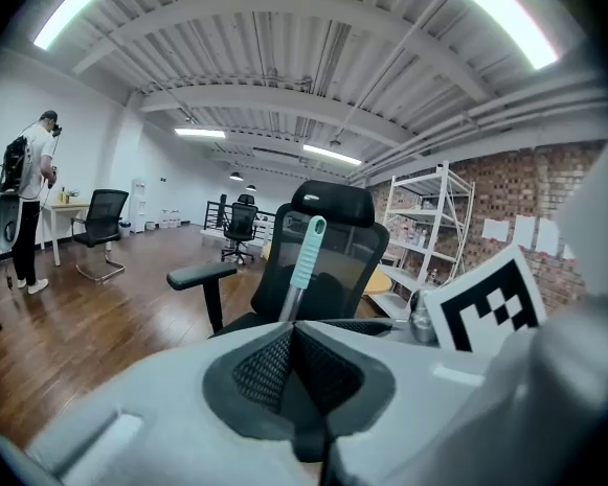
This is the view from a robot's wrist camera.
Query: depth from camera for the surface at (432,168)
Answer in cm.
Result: 209 cm.
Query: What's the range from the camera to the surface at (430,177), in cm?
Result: 146 cm.
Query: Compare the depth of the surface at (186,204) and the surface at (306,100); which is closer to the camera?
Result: The surface at (306,100).
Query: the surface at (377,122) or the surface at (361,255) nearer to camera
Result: The surface at (361,255).
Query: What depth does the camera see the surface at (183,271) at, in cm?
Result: 36 cm.
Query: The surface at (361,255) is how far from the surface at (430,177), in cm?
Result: 167 cm.
